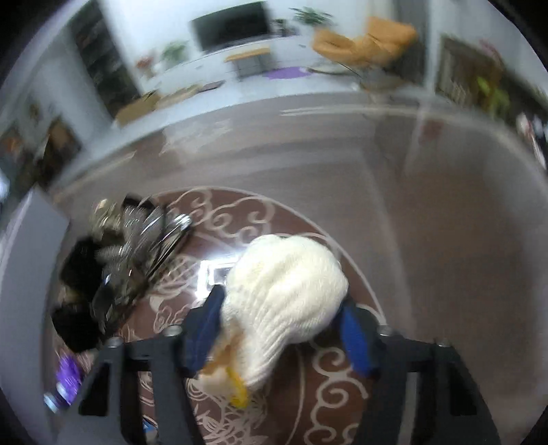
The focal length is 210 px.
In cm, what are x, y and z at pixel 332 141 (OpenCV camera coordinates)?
(5.9, -10.1, 20.6)

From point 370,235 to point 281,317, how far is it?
0.305 feet

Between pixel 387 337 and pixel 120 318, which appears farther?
pixel 120 318

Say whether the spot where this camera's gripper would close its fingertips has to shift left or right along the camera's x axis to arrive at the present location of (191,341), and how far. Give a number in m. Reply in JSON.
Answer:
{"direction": "left", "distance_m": 0.034}

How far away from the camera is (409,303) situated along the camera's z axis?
112 millimetres

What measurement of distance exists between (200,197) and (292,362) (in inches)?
6.38

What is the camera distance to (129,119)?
192.1cm

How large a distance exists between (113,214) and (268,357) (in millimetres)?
156

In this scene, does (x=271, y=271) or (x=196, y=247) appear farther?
(x=196, y=247)

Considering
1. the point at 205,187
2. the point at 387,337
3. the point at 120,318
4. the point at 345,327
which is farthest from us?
the point at 205,187

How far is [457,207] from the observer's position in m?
0.140

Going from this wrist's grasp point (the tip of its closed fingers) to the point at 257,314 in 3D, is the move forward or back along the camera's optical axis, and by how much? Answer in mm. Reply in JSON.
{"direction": "back", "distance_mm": 37}

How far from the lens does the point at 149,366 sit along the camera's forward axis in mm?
57

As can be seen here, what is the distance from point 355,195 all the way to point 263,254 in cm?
10.1

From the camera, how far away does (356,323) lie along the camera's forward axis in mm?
81

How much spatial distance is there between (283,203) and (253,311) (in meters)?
0.100

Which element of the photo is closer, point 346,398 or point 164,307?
point 346,398

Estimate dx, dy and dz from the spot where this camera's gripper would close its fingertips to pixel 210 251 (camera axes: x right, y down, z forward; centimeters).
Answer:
(-5.2, -2.4, 2.8)

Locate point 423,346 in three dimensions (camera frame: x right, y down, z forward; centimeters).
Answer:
(5.8, 4.4, 6.0)

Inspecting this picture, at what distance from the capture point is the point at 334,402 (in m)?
0.090

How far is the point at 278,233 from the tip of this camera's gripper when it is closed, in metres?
0.046

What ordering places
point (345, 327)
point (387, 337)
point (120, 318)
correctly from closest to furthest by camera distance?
point (387, 337)
point (345, 327)
point (120, 318)

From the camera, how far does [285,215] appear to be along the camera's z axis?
163 millimetres

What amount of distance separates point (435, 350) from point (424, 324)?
60mm

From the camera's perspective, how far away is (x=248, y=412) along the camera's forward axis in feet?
0.305

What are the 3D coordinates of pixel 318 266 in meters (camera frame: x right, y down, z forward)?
(0.020, 0.015, 0.098)

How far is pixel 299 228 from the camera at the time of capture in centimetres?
15.5
